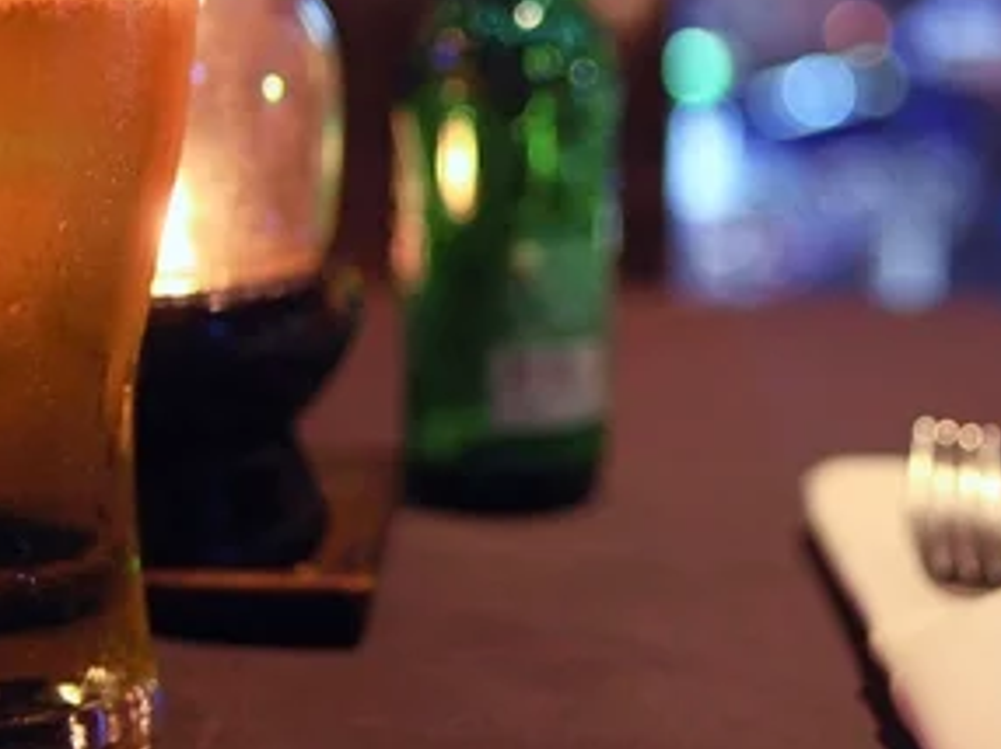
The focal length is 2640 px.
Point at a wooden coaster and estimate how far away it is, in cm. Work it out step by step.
Location: (295, 586)
Edge pixels: (155, 631), (397, 502)
Apparent span = √((397 - 155)² + (631 - 502)²) = 274 px
Real span ≈ 5.8 cm
Depth = focal length · real span / apparent span = 2640 · 5.8 / 274 = 55.9 cm
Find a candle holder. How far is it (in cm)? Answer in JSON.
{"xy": [253, 330], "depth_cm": 56.5}
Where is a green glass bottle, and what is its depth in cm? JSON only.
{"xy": [505, 166], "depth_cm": 65.8}
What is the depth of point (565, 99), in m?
0.67
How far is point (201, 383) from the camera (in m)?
0.56
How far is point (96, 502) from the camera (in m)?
0.49
